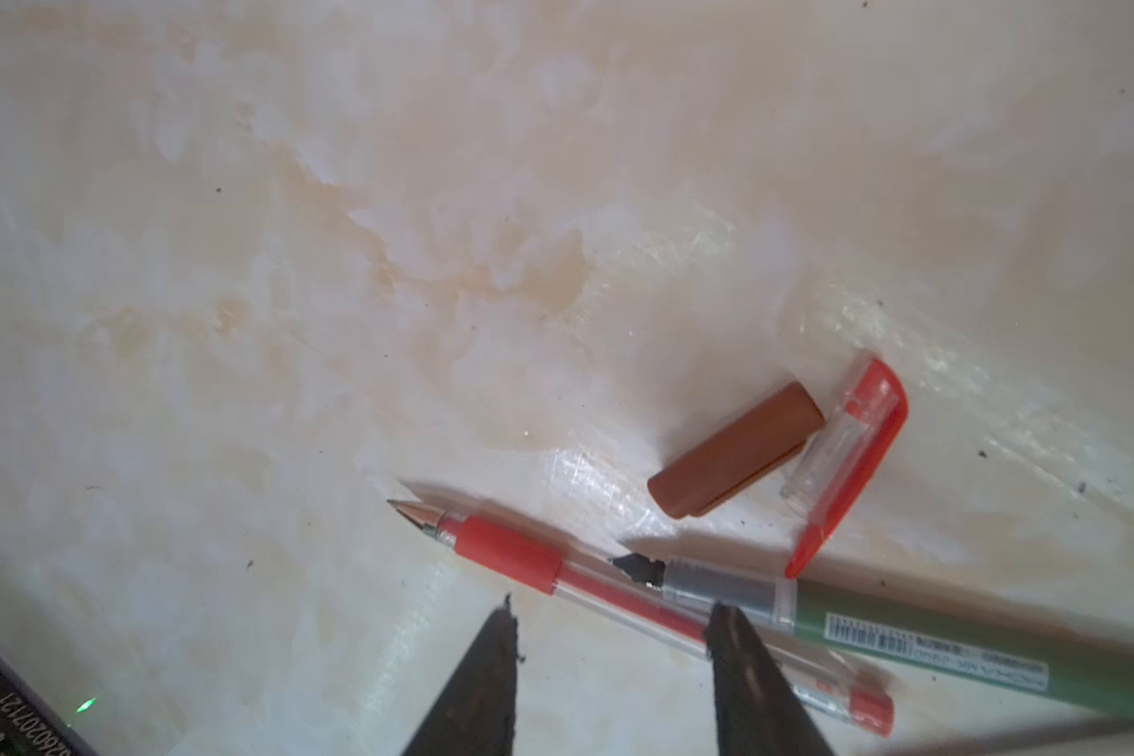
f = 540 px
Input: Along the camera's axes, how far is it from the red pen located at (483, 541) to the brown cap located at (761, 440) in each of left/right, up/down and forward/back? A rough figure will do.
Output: Right: 3 in, up: 1 in, back: 1 in.
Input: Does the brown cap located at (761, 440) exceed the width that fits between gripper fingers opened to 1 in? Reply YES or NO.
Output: NO.
